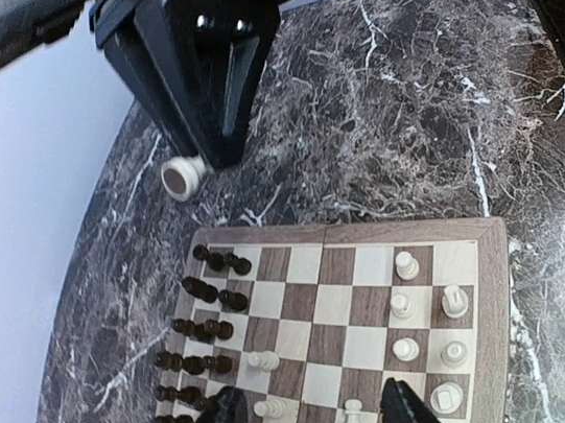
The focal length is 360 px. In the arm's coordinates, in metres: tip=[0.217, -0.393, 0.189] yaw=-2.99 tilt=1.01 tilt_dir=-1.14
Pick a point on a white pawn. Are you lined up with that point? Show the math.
White pawn: pixel (406, 265)
Spot straight below the gripper: (413, 395)
Gap right in the picture ≈ 0.012 m
Gap up in the picture ≈ 0.085 m
Picture right, in the arm's axes = (cos(yaw), sin(yaw)) = (cos(-2.99), sin(-2.99)) = (-0.989, -0.151)
Picture up, in the arm's axes = (-sin(yaw), cos(yaw)) = (0.151, -0.989)
Move = gap right × picture right + gap up × picture up = 0.012 × (-0.989, -0.151) + 0.085 × (0.151, -0.989) = (0.001, -0.086) m
Goal = tip + move = (0.217, -0.393) + (0.001, -0.086) = (0.218, -0.479) m
Distance to move = √(0.001² + (-0.086)²) = 0.086 m
Lined up (within 0.02 m)? 0.086 ≥ 0.02, so no
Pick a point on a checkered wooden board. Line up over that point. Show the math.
Checkered wooden board: pixel (321, 284)
Spot straight below the gripper: (413, 395)
Gap right in the picture ≈ -0.059 m
Gap up in the picture ≈ 0.090 m
Picture right, in the arm's axes = (cos(yaw), sin(yaw)) = (cos(-2.99), sin(-2.99)) = (-0.989, -0.151)
Picture up, in the arm's axes = (-sin(yaw), cos(yaw)) = (0.151, -0.989)
Move = gap right × picture right + gap up × picture up = -0.059 × (-0.989, -0.151) + 0.090 × (0.151, -0.989) = (0.072, -0.080) m
Goal = tip + move = (0.217, -0.393) + (0.072, -0.080) = (0.289, -0.473) m
Distance to move = √(0.072² + (-0.080)²) = 0.108 m
Already lined up (within 0.02 m)? 0.108 ≥ 0.02, so no
